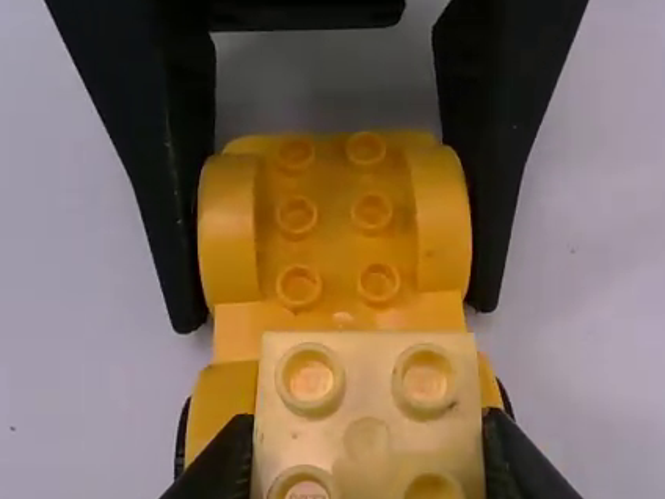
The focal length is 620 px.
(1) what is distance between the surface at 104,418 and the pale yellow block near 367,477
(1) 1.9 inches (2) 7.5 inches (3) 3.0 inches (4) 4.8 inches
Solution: (3)
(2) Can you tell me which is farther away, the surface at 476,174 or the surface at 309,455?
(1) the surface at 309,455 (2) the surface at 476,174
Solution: (2)
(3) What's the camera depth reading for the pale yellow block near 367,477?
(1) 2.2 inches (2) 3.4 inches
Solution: (2)
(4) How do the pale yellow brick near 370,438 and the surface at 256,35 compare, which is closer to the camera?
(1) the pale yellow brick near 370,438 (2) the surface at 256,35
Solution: (1)
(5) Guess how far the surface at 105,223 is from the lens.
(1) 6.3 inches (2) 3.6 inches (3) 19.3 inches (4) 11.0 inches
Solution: (1)
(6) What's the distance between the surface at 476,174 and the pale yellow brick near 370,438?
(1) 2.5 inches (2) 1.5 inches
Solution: (1)
